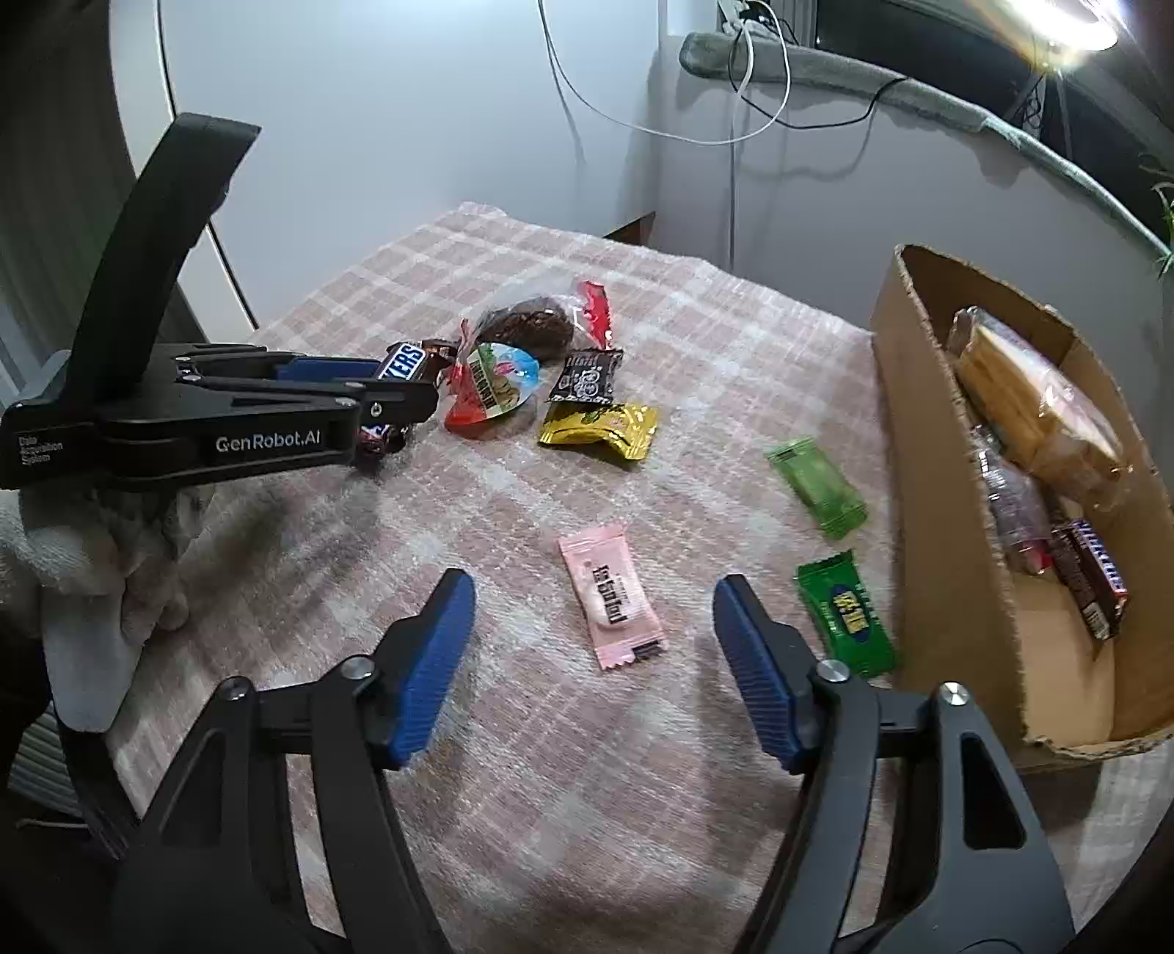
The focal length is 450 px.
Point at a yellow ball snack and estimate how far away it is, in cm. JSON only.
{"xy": [621, 425], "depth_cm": 17.3}
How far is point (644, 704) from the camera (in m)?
0.12
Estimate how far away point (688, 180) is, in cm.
58.3
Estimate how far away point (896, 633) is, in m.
0.12
